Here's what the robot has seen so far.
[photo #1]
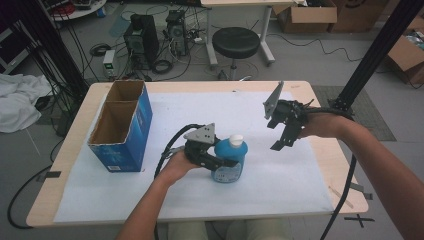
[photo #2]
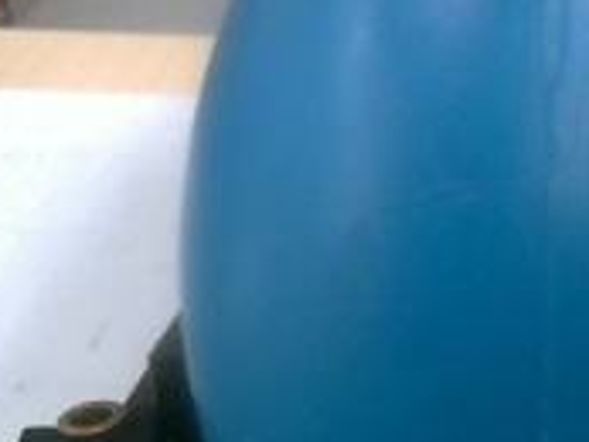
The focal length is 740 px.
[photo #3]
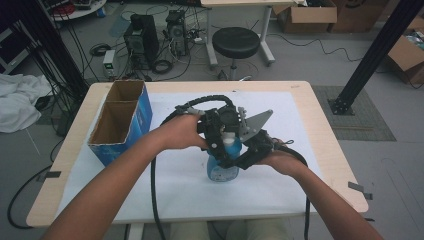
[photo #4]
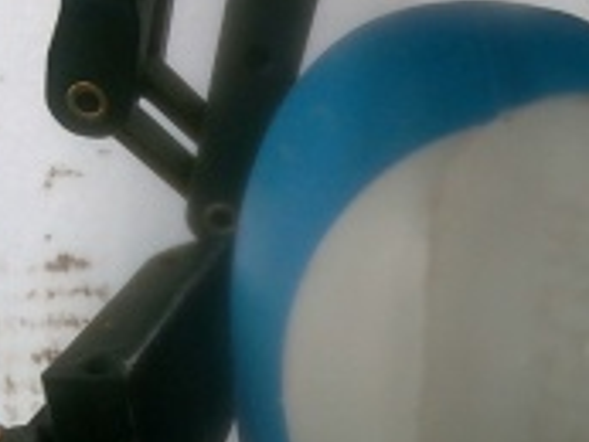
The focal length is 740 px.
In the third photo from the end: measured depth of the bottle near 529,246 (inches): 2.1
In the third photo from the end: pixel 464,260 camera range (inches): 2.2
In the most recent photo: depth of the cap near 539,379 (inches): 2.2
